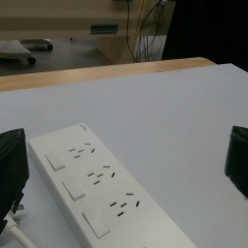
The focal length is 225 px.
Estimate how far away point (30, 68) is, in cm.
175.1
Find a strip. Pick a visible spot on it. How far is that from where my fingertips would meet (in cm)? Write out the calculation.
Where the fingertips would meet: at (122, 139), depth ≈ 11.4 cm
Strip: at (103, 194), depth ≈ 24.2 cm
Ahead = object depth − fingertip depth = 24.2 − 11.4 = 12.8 cm
Right of the fingertips ≈ -0.9 cm
Down from the fingertips ≈ 6.9 cm
Straight-line distance = √(ahead² + right² + down²) = √(12.8² + (-0.9)² + 6.9²) = 14.6 cm
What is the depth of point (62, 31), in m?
1.47
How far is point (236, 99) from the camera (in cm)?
51.2
